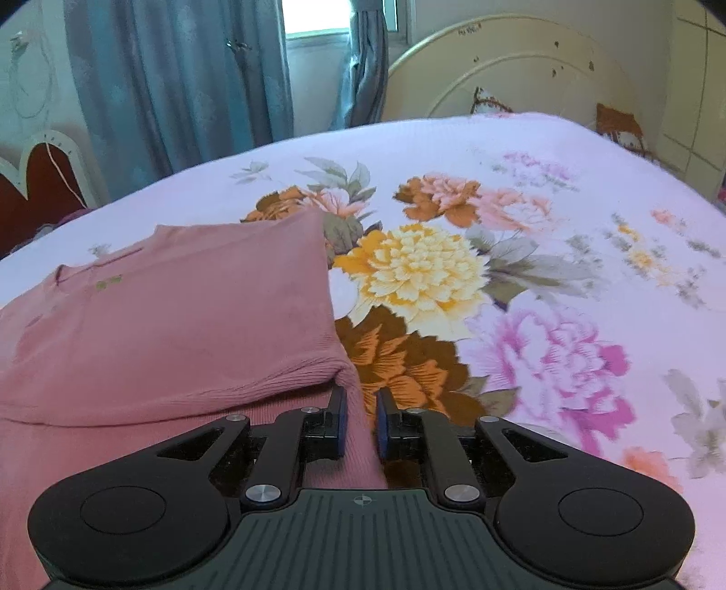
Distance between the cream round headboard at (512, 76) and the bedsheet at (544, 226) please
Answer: A string stretched from the cream round headboard at (512, 76) to the bedsheet at (544, 226) would measure 134.8 centimeters.
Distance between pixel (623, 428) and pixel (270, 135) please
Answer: A string stretched from pixel (623, 428) to pixel (270, 135) would measure 129.7 centimeters.
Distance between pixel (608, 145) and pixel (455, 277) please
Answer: A string stretched from pixel (608, 145) to pixel (455, 277) would measure 54.5 centimeters.
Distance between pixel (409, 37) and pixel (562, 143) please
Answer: A string stretched from pixel (409, 37) to pixel (562, 143) would measure 102.9 centimeters.
